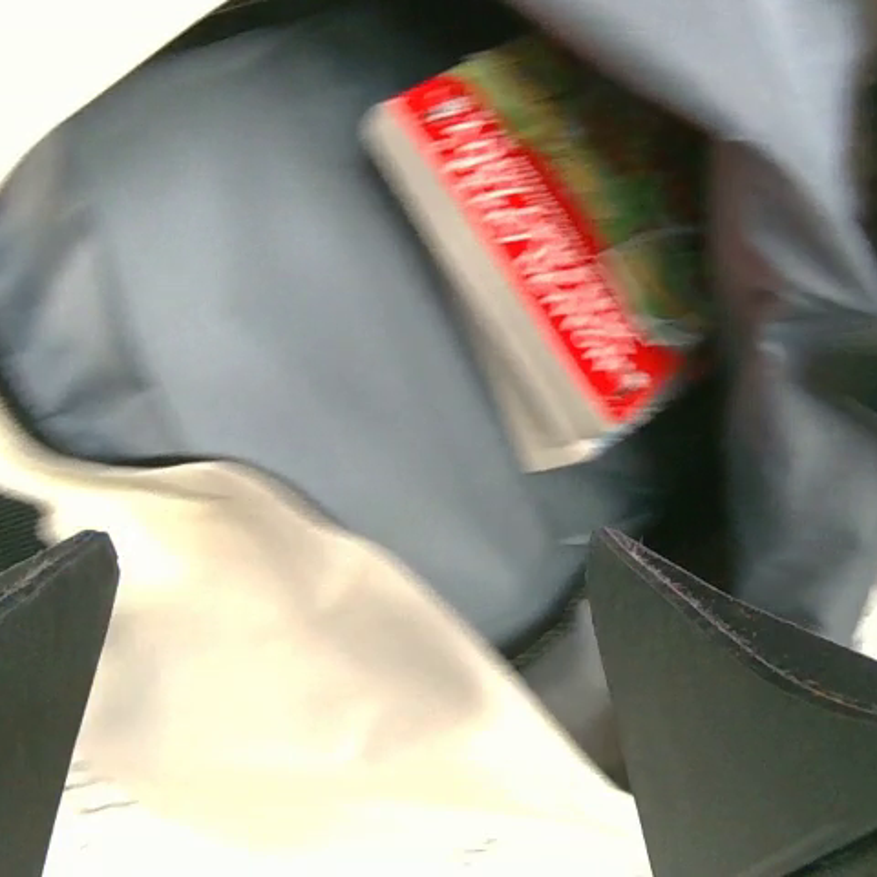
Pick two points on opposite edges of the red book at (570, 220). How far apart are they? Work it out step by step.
True span ≈ 13.7 cm
Endpoints: (489, 51), (660, 407)
Apparent span = √((660 − 489)² + (407 − 51)²) = 395 px
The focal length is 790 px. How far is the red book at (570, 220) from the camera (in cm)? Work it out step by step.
Distance = focal length × true span ÷ apparent span = 790 × 13.7 ÷ 395 = 27.4 cm
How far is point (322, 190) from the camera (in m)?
0.303
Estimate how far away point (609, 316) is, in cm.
27.9
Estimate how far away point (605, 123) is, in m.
0.283
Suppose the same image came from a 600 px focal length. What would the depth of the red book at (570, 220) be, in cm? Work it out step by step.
Distance = focal length × true span ÷ apparent span = 600 × 13.7 ÷ 395 = 20.8 cm
